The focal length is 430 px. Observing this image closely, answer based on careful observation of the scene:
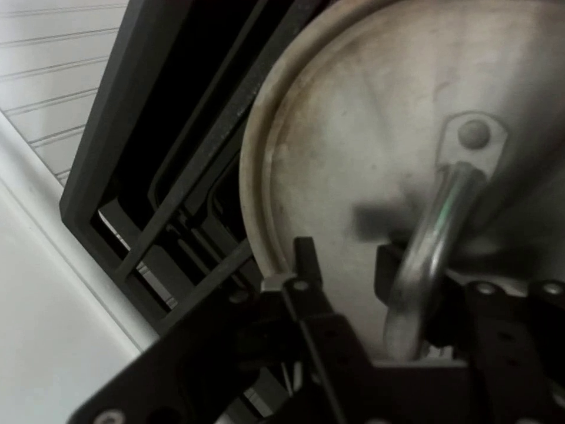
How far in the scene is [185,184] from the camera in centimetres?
23.6

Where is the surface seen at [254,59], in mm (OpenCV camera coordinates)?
(-14, -76, 215)

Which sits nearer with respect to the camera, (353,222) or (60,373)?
(353,222)

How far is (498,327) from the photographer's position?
0.326 ft

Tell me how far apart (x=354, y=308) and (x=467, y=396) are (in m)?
0.098

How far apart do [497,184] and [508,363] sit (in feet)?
0.266

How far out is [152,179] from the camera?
31.8 centimetres

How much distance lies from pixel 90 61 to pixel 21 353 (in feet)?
1.235

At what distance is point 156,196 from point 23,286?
0.175 m

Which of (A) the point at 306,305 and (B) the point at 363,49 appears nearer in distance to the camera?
(A) the point at 306,305

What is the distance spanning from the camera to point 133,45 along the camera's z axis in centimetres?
21.0

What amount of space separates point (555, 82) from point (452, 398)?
108 mm

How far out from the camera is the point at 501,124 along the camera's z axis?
147mm

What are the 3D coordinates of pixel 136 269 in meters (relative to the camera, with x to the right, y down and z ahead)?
(-0.111, 0.044, 0.324)

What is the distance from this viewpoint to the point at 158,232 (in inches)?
10.59

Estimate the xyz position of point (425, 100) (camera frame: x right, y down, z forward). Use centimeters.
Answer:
(5.1, -4.0, 15.5)

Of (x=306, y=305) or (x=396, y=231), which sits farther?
(x=396, y=231)

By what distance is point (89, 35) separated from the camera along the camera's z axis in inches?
22.88

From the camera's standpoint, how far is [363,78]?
16.3 cm

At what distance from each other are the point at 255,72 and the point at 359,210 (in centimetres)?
8.3

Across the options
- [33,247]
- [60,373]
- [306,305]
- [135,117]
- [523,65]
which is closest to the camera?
[306,305]

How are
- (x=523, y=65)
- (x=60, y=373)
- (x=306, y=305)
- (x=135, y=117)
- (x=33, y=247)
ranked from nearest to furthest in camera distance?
(x=306, y=305) → (x=523, y=65) → (x=135, y=117) → (x=60, y=373) → (x=33, y=247)

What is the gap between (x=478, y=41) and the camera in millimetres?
144
